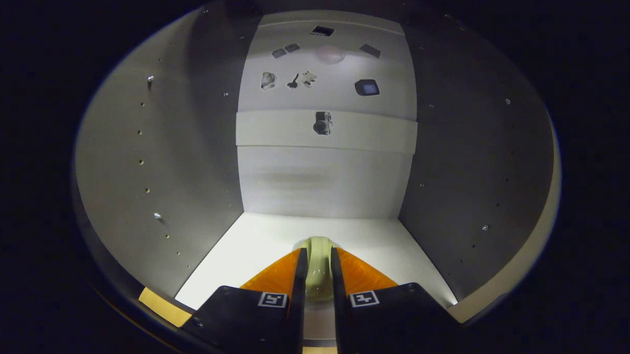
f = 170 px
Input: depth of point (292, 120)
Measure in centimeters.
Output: 28.1 cm
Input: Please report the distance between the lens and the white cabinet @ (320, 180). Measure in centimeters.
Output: 31.5 cm
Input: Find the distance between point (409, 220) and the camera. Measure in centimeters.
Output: 28.7 cm
